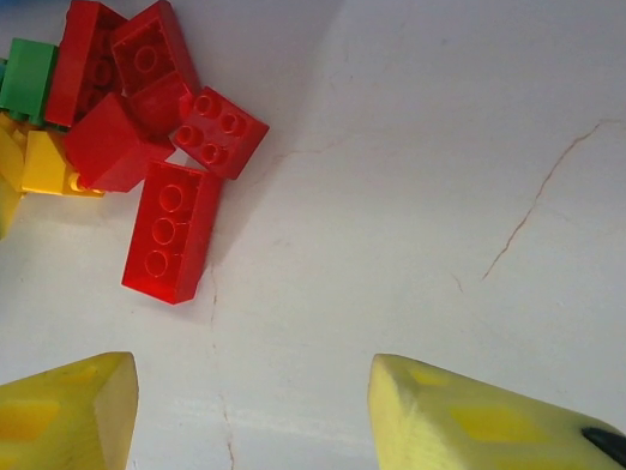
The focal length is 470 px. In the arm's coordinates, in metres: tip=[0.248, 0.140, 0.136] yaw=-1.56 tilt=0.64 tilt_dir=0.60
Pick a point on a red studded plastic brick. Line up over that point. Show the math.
Red studded plastic brick: at (181, 196)
Where the gripper would land: (360, 298)
Error right in the picture ~ -0.078 m
Error up in the picture ~ 0.046 m
Picture right, in the arm's axes = (cos(yaw), sin(yaw)) = (cos(-1.56), sin(-1.56)) = (0.011, -1.000)
Picture up, in the arm's axes = (-sin(yaw), cos(yaw)) = (1.000, 0.011)
Move = error right * picture right + error up * picture up = -0.078 * (0.011, -1.000) + 0.046 * (1.000, 0.011) = (0.045, 0.079) m
New position = tip + move = (0.248, 0.140) + (0.045, 0.079) = (0.293, 0.219) m
Distance to move = sqrt(0.045**2 + 0.079**2) = 0.091 m
Lined up before moving (within 0.02 m)? 0.091 >= 0.02, so no
